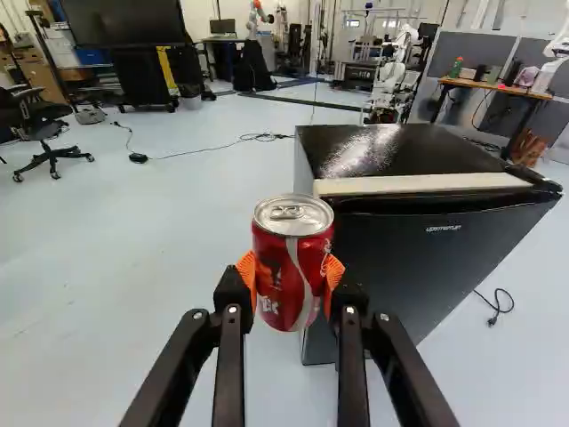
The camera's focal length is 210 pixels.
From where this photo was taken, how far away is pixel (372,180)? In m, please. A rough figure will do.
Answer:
0.4
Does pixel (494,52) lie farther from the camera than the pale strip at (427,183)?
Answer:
yes
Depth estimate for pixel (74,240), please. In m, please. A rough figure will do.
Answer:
1.3
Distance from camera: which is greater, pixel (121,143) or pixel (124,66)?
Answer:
pixel (124,66)
